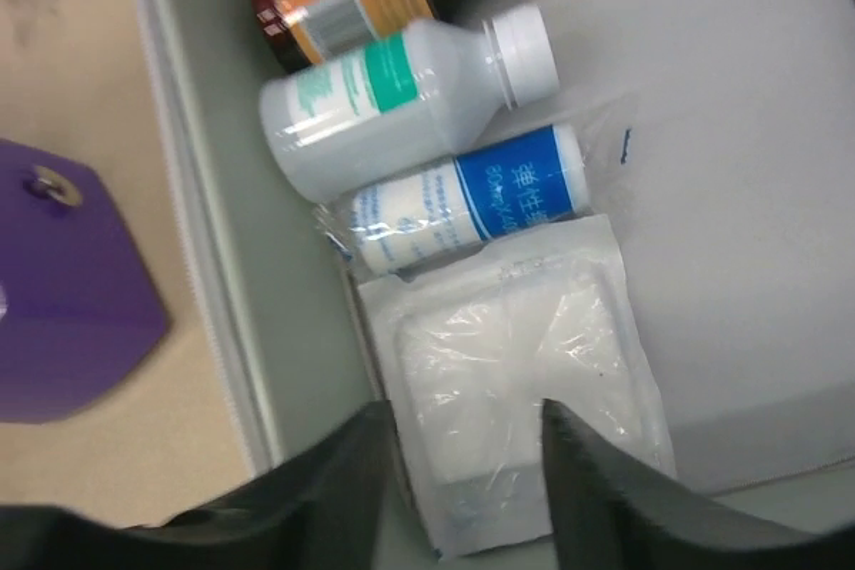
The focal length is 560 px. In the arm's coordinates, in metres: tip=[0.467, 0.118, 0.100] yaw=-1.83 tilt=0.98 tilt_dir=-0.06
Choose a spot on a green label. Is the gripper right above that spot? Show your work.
Green label: at (394, 87)
Where the gripper would land: (503, 408)
Offset right in the image ≈ -0.029 m
Offset up in the image ≈ 0.104 m
Image right, in the arm's axes = (cos(yaw), sin(yaw)) = (cos(-1.83), sin(-1.83)) = (-0.256, -0.967)
Image up, in the arm's axes = (-sin(yaw), cos(yaw)) = (0.967, -0.256)
Move = offset right * image right + offset up * image up = -0.029 * (-0.256, -0.967) + 0.104 * (0.967, -0.256) = (0.108, 0.001) m
Target = tip + move = (0.467, 0.118) + (0.108, 0.001) = (0.575, 0.119) m
Length of the move = sqrt(0.108^2 + 0.001^2) = 0.108 m
Lined up (within 0.02 m)? 0.108 >= 0.02, so no
